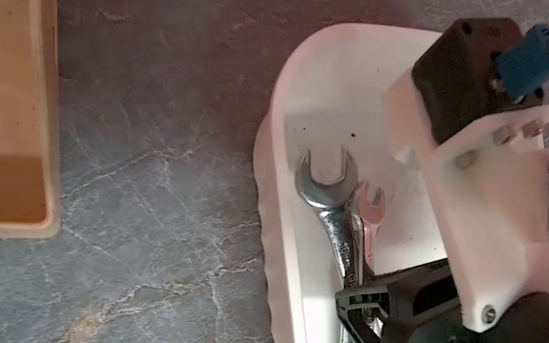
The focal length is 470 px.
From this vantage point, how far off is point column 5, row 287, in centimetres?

Seen from the camera, point column 5, row 287 lies at a depth of 21.5 centimetres.

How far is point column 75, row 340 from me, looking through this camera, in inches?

Point column 75, row 340 has a depth from the camera of 8.6 inches.

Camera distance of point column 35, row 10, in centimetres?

Relative to the camera, point column 35, row 10 sits at a depth of 15.1 centimetres.

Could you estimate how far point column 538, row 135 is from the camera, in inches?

In camera coordinates, point column 538, row 135 has a depth of 6.2 inches.

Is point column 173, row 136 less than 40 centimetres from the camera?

Yes

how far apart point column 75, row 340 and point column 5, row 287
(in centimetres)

The 3D distance between point column 75, row 340 and point column 5, row 287 comes to 3.6 centimetres.

